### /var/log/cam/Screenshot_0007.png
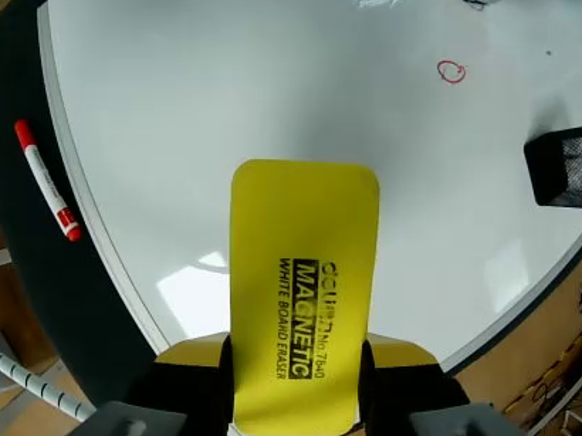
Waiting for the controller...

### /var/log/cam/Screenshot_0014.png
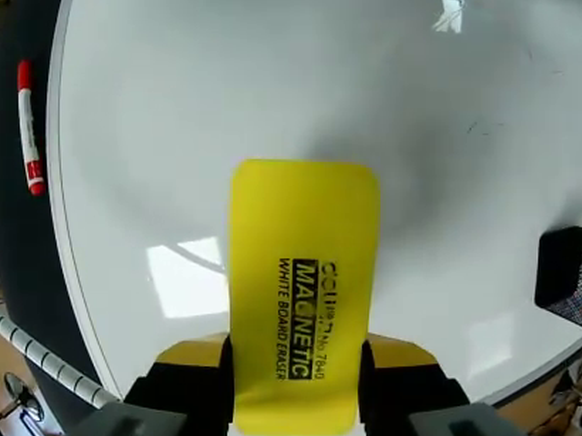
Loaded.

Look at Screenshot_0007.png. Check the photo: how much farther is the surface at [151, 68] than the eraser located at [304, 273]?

The surface at [151, 68] is farther by 0.117 metres.

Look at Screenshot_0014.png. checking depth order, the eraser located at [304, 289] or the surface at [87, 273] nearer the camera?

The eraser located at [304, 289] is closer to the camera.

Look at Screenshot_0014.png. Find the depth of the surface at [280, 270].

Around 0.094 metres.

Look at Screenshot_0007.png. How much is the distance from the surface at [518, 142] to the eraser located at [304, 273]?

Around 0.294 metres, point to point.

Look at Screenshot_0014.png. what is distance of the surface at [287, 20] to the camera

That's 0.186 metres.

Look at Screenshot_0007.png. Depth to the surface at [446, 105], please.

About 0.232 metres.

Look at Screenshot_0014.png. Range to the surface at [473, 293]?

Its depth is about 0.203 metres.

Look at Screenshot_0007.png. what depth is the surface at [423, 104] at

About 0.230 metres from the camera.

